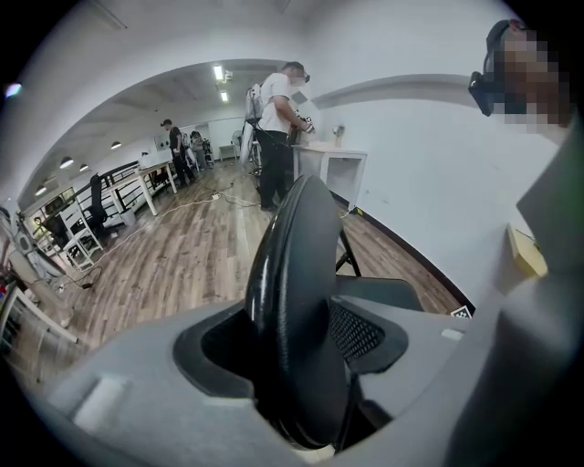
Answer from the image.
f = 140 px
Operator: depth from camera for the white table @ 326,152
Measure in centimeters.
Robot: 118.2 cm
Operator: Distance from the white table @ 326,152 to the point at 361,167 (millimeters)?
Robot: 546 mm
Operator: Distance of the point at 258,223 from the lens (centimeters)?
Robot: 154.8 cm
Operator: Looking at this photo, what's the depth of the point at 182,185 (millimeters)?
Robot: 3165 mm
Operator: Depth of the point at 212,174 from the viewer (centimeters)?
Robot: 385.8 cm
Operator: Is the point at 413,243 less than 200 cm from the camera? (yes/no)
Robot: yes
